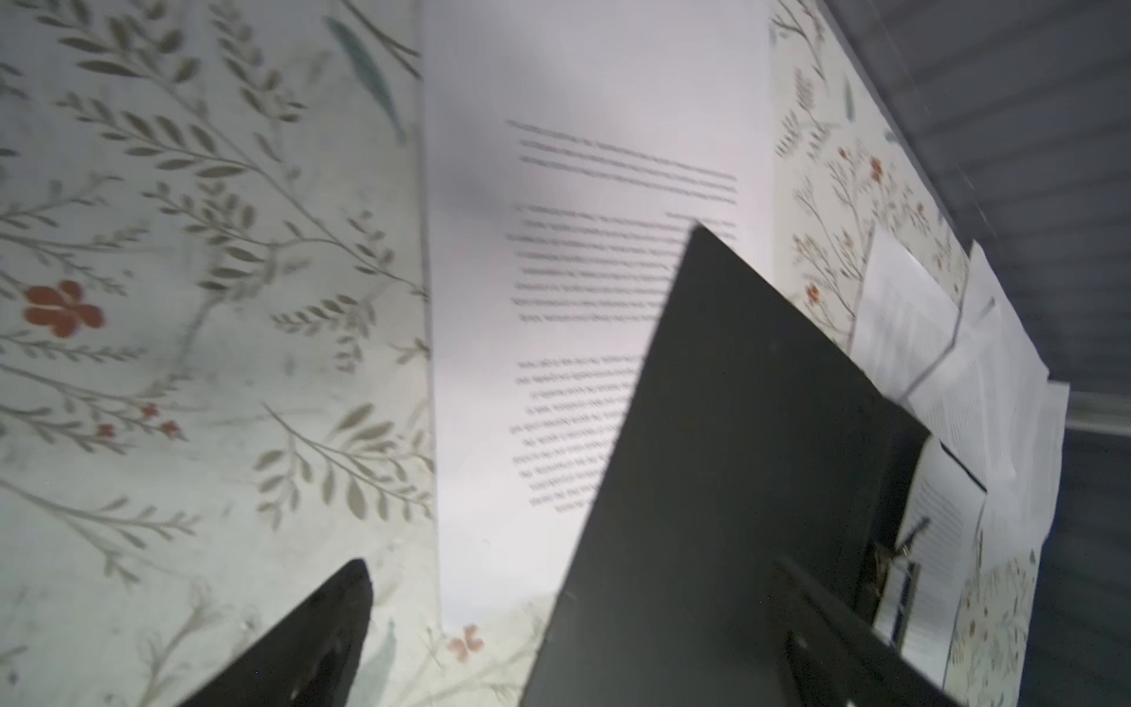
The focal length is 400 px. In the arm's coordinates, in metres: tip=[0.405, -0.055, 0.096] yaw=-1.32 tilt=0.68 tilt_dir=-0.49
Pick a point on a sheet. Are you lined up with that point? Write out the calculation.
Sheet: pixel (598, 131)
Going straight down, the gripper lands at: (469, 489)
Gap right in the picture ≈ 0.061 m
Gap up in the picture ≈ 0.152 m
Picture right, in the arm's axes = (cos(yaw), sin(yaw)) = (cos(-1.32), sin(-1.32)) = (0.248, -0.969)
Picture up, in the arm's axes = (-sin(yaw), cos(yaw)) = (0.969, 0.248)
Move = gap right × picture right + gap up × picture up = 0.061 × (0.248, -0.969) + 0.152 × (0.969, 0.248) = (0.162, -0.021) m
Goal = tip + move = (0.405, -0.055) + (0.162, -0.021) = (0.567, -0.076) m
Distance to move = √(0.162² + (-0.021)²) = 0.163 m
Lined up (within 0.02 m)? 0.163 ≥ 0.02, so no
